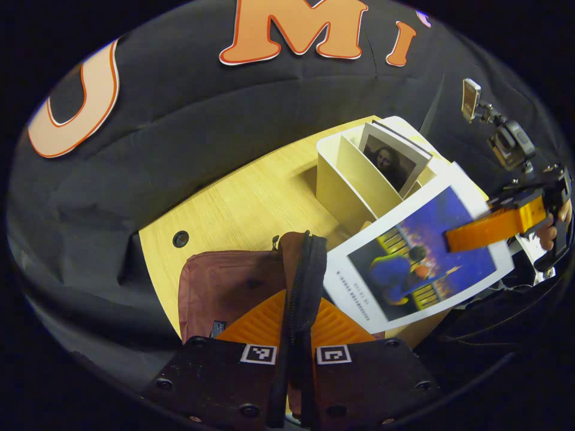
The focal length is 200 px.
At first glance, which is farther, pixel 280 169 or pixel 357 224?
pixel 280 169

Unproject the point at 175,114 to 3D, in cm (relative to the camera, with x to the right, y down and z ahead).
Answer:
(-22.0, -22.6, 28.0)

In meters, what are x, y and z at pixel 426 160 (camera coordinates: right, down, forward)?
(0.259, -0.120, 0.277)

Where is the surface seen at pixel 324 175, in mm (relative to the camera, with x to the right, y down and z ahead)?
(82, -101, 408)

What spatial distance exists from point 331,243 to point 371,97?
60.3cm

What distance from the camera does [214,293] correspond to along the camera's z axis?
1.029ft

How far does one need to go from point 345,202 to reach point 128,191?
1.703ft

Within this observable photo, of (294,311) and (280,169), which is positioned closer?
(294,311)

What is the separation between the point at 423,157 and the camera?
28.1 cm

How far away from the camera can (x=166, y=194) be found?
17.85 inches

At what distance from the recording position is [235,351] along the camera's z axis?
0.197 feet

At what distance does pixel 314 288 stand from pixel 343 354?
58 mm

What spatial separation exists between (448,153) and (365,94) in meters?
0.876

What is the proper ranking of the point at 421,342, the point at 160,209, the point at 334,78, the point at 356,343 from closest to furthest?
the point at 356,343 < the point at 421,342 < the point at 334,78 < the point at 160,209

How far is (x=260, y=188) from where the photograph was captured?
21.54 inches

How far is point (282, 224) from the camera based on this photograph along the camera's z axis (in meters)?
0.484

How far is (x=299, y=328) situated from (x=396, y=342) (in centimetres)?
5.3

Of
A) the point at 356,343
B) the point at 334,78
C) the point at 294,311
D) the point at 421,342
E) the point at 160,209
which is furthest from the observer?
the point at 160,209

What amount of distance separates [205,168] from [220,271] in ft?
1.036

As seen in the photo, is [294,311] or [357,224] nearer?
[294,311]

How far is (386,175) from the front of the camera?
39.0 cm

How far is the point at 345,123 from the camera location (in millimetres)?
631

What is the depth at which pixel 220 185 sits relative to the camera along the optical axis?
1.850 ft
